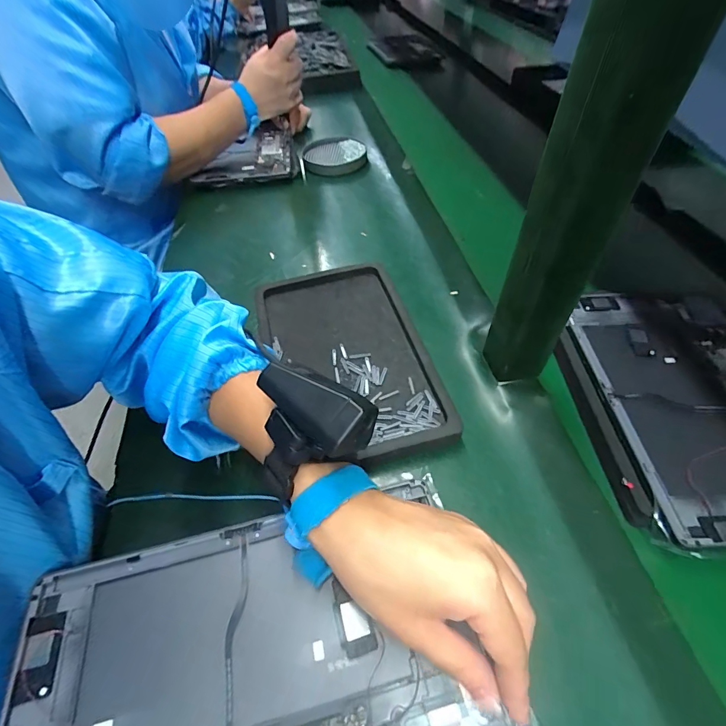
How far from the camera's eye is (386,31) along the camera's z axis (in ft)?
4.248

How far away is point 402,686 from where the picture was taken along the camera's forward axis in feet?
0.694

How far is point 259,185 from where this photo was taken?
637mm

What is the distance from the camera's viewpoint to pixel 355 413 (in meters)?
0.204

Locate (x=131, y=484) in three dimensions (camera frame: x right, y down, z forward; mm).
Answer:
(-199, 104, 341)

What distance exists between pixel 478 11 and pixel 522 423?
61.95 inches

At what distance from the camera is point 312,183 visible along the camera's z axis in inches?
25.70

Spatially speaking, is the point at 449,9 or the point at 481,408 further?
the point at 449,9

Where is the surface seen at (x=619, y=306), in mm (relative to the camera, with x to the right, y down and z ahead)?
(273, -60, 424)

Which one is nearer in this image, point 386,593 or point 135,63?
point 386,593

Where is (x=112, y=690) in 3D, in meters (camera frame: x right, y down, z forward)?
(-0.138, 0.180, 0.219)

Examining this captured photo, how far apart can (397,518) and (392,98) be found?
1003 millimetres

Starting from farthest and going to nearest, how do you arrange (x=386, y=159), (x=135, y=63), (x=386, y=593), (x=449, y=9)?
(x=449, y=9), (x=386, y=159), (x=135, y=63), (x=386, y=593)

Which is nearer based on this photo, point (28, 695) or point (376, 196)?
point (28, 695)

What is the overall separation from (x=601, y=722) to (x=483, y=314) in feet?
1.105

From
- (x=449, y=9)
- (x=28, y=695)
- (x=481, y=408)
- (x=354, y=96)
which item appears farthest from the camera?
(x=449, y=9)

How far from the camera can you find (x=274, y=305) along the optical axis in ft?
1.503

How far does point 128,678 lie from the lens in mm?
223

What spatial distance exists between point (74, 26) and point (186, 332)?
476 mm

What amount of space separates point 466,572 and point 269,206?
57.4 cm

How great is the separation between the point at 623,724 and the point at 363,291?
0.403 m

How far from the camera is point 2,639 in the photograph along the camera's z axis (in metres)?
0.226

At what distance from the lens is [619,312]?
1.380ft
